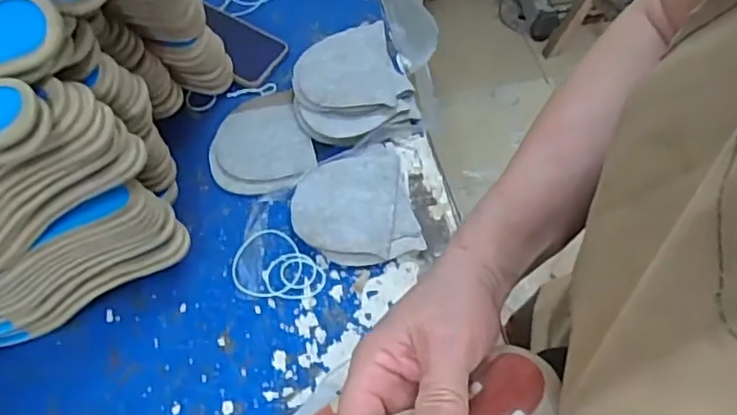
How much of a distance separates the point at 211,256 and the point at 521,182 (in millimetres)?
354

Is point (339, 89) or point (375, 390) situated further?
point (339, 89)

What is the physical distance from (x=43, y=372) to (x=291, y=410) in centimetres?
21.6

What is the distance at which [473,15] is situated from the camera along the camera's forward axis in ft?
5.781

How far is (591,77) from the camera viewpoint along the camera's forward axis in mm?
368

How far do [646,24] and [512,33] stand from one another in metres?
1.418

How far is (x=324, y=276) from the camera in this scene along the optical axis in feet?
1.952

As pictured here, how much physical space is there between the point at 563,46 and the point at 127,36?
134.7cm

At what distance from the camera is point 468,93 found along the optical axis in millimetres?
1544

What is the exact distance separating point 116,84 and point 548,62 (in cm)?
137.8

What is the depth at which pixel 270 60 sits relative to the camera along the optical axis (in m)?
0.724

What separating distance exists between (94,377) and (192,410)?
0.091 metres

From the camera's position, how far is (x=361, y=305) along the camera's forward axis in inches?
22.96

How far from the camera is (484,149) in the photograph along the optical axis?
57.96 inches

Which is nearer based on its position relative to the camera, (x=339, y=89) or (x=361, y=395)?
(x=361, y=395)

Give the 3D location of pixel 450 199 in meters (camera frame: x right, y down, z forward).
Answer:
(0.085, -0.008, 0.650)

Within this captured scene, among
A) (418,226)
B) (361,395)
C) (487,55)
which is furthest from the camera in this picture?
(487,55)

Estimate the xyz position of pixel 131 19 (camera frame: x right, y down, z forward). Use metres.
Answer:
(-0.216, -0.172, 0.566)

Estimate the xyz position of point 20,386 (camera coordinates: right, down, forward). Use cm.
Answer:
(-29.3, 15.1, 51.9)

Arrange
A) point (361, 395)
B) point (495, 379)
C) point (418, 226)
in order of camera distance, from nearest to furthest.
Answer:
point (361, 395) < point (495, 379) < point (418, 226)

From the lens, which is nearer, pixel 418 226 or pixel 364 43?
pixel 418 226

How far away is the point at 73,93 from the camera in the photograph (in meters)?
0.448

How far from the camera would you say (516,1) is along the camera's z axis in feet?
5.708
